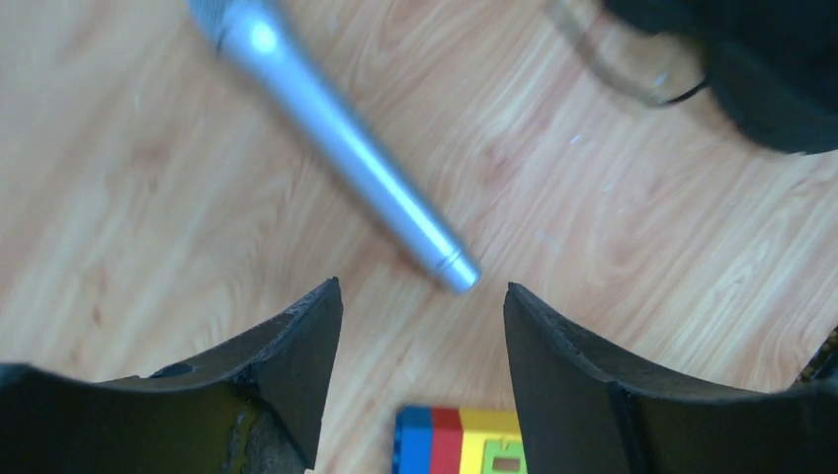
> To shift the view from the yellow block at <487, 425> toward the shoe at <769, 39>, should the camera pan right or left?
right
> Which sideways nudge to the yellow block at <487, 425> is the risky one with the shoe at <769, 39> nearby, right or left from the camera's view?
right
